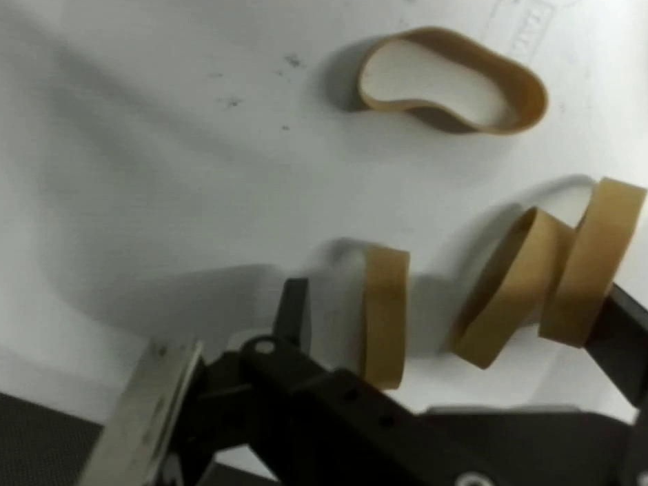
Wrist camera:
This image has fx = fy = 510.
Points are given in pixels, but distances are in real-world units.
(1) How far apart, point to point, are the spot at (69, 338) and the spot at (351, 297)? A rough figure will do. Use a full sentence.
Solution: The actual distance between the spot at (69, 338) and the spot at (351, 297) is close to 10 centimetres.
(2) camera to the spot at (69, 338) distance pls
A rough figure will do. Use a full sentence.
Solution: The depth of the spot at (69, 338) is 19 centimetres.
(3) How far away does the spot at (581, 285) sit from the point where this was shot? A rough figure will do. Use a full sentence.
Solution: The spot at (581, 285) appears at a camera distance of 14 centimetres.
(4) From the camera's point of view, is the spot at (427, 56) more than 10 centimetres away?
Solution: Yep.
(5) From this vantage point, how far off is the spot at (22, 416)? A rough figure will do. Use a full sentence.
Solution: The range from the camera to the spot at (22, 416) is 20 centimetres.
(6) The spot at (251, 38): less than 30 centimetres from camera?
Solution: Yep.
